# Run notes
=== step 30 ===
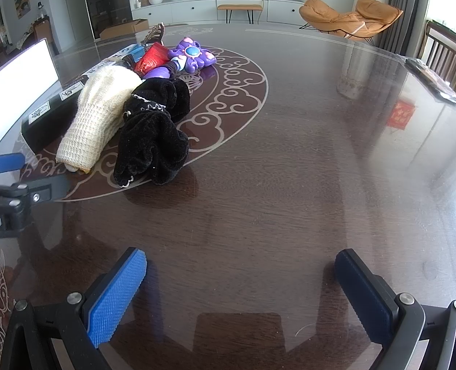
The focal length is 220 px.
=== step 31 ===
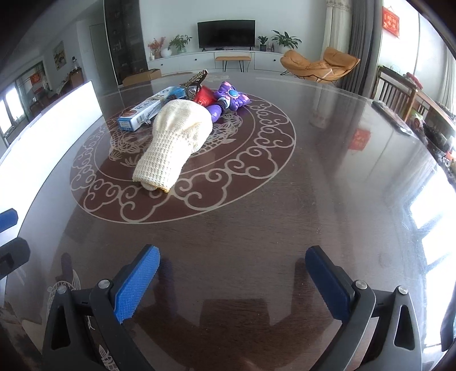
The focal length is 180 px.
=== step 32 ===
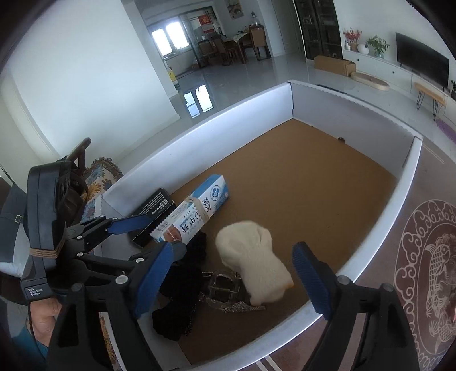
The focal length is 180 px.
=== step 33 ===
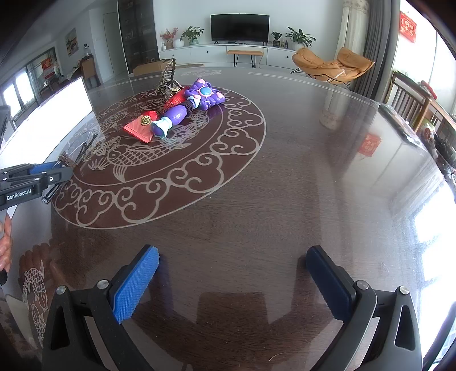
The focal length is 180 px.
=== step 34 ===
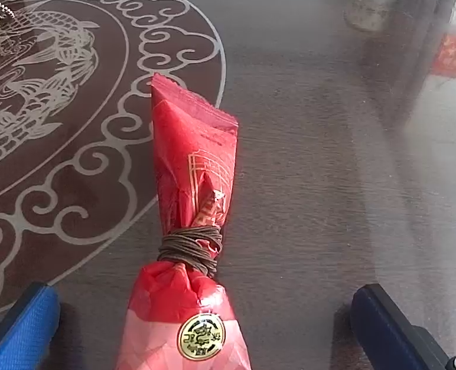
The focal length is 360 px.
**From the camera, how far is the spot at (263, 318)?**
4.4 inches or so.

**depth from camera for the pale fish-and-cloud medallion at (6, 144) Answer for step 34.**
Depth: 6.0 inches.

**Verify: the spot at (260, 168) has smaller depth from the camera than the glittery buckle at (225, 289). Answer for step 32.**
Nope

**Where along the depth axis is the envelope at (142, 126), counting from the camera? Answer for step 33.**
I'd say 7.3 inches.

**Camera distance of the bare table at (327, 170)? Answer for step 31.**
That's 6.6 inches.

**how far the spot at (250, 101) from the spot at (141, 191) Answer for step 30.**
5.1 inches or so.

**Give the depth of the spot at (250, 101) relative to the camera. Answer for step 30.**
The camera is 8.0 inches from the spot at (250, 101).

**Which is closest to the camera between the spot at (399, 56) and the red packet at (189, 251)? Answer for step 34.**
Should be the red packet at (189, 251).

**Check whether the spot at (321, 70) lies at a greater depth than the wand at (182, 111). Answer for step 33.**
Yep

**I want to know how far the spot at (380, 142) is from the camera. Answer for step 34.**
Estimated at 6.4 inches.

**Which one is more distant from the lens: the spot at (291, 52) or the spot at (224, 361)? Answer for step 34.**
The spot at (291, 52), I'd say.

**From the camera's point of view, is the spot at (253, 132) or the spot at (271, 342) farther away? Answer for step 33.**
The spot at (253, 132) is the more distant one.

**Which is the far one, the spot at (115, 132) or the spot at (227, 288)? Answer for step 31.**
The spot at (115, 132) lies farther out.

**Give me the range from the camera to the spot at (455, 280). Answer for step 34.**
Around 4.8 inches.

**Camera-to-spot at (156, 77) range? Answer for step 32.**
Its depth is about 52.9 inches.

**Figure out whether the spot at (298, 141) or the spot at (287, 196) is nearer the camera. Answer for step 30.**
the spot at (287, 196)

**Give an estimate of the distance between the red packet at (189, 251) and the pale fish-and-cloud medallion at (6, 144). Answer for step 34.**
~4.7 inches

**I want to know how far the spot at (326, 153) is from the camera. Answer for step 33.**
Roughly 6.9 inches from the viewpoint.

